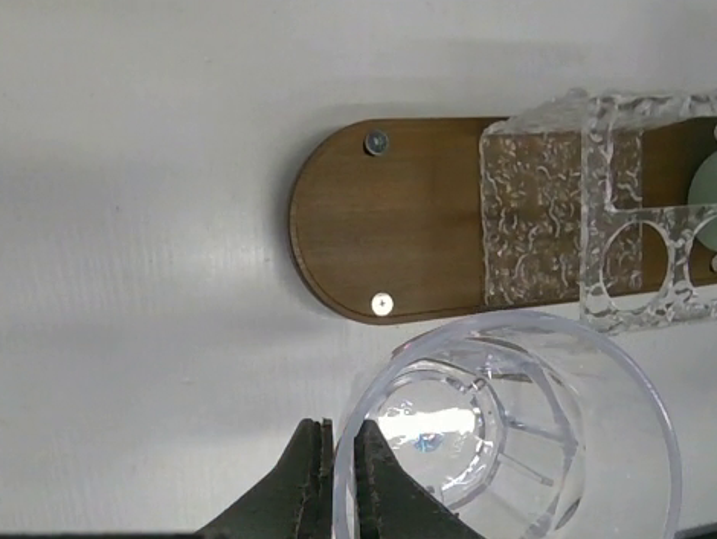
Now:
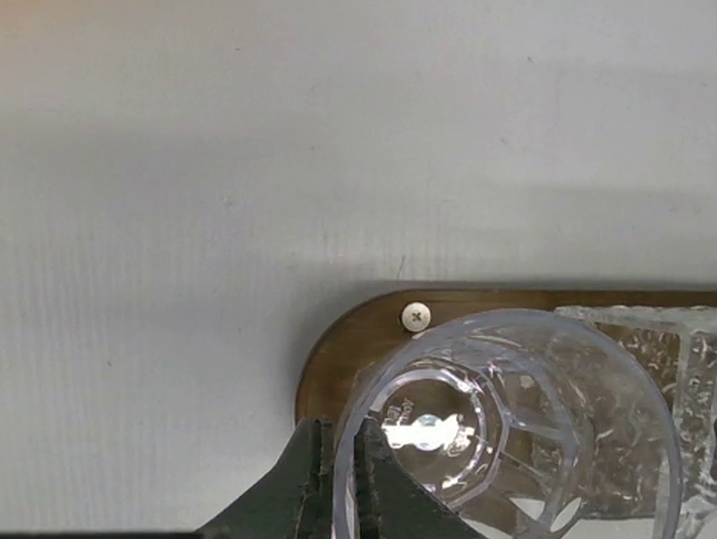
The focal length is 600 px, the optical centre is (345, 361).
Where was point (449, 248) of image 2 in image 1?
[392, 94]
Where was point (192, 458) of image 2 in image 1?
[198, 289]
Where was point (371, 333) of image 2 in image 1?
[342, 157]
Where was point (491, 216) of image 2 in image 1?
[423, 66]
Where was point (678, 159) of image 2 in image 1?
[561, 15]
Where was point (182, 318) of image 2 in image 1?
[177, 164]
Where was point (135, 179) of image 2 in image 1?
[123, 40]
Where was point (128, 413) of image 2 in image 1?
[138, 252]
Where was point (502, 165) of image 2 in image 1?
[427, 23]
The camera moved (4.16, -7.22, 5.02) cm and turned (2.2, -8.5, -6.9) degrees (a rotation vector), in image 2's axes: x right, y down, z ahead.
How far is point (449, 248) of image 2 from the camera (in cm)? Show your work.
Match in image 1: (392, 94)
Lens distortion: small
Without the rotation = (392, 94) rotated by (-2.2, 8.5, 6.9) degrees = (513, 127)
Shift in y = 127 − 248 = -121 px
Pixels from centre = 127 − 361 = -234 px
Depth = (focal length × move down − pixels from centre × move ahead) ÷ shift = (600 × (-7.22) − (-234) × 5.02) ÷ (-121) = (-4332 − (-1174.68)) ÷ (-121) = -3157.32 ÷ (-121) = 26.1 cm
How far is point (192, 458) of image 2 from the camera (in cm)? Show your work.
Match in image 1: (198, 289)
Lens distortion: small
Without the rotation = (198, 289) rotated by (-2.2, 8.5, 6.9) degrees = (298, 302)
Shift in y = 302 − 458 = -156 px
Pixels from centre = 302 − 361 = -59 px
Depth = (focal length × move down − pixels from centre × move ahead) ÷ shift = (600 × (-7.22) − (-59) × 5.02) ÷ (-156) = (-4332 − (-296.18)) ÷ (-156) = -4035.82 ÷ (-156) = 25.9 cm
